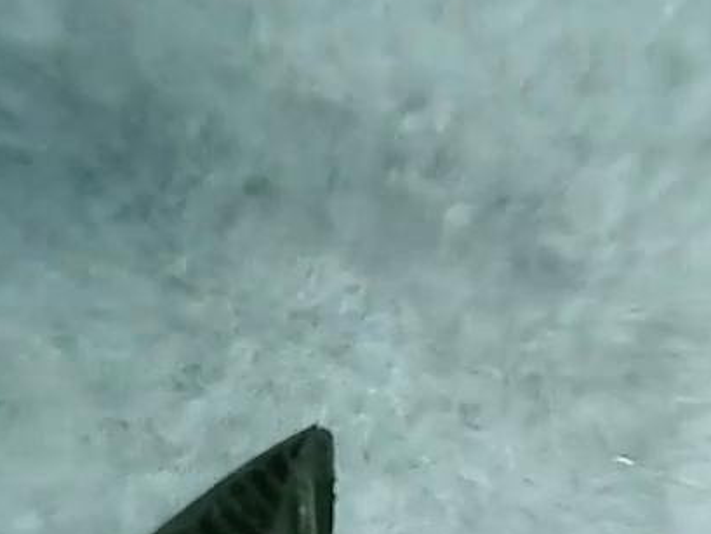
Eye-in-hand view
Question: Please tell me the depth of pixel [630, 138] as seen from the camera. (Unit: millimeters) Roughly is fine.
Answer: 177mm

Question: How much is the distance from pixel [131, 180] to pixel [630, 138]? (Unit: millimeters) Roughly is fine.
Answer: 112mm

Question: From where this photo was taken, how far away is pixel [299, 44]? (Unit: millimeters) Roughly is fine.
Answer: 175mm

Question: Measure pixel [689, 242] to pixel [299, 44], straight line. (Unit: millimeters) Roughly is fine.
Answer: 99mm

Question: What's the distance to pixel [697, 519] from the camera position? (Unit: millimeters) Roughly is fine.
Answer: 186mm

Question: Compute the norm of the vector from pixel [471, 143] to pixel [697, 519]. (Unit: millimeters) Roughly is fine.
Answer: 107mm

